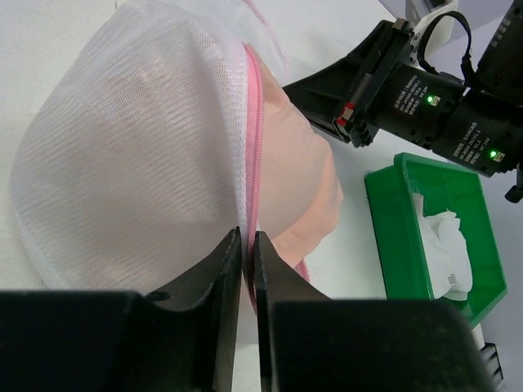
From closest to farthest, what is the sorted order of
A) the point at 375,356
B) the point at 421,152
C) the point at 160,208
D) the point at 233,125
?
the point at 375,356, the point at 233,125, the point at 160,208, the point at 421,152

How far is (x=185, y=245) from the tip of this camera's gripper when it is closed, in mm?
32

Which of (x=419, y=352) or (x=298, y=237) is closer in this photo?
(x=419, y=352)

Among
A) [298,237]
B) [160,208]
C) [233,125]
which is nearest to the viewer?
[233,125]

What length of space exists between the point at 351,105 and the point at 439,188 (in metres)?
0.480

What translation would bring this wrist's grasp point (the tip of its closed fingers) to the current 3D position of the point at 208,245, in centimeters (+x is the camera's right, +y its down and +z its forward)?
(-1.9, 0.5, 0.4)

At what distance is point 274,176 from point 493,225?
0.715m

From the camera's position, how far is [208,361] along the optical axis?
0.215 feet

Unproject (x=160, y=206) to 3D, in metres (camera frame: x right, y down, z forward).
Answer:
(-0.047, 0.004, 0.150)

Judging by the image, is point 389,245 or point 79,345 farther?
point 389,245

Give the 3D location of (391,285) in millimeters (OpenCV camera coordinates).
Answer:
(171, 113, 412)

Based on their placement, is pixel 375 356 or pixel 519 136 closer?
pixel 375 356

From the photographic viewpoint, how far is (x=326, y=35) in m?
0.457

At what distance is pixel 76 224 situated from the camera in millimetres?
158

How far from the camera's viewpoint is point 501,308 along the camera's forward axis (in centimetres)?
66.3

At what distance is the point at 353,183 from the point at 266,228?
273 millimetres

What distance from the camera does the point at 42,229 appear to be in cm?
16.2

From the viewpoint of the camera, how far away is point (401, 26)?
0.249m

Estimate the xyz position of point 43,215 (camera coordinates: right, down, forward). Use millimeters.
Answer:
(-108, 9, 158)

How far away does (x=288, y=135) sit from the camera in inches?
6.97

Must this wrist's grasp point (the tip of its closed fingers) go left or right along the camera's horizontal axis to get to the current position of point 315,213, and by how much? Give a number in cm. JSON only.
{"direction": "right", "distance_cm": 4.1}

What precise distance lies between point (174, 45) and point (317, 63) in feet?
1.087

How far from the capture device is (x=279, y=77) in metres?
0.359

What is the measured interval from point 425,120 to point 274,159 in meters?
0.154

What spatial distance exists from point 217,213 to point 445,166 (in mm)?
496

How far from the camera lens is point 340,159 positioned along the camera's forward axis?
0.414 m

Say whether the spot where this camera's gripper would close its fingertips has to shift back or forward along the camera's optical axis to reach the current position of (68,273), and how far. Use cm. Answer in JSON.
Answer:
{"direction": "forward", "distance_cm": 2.0}
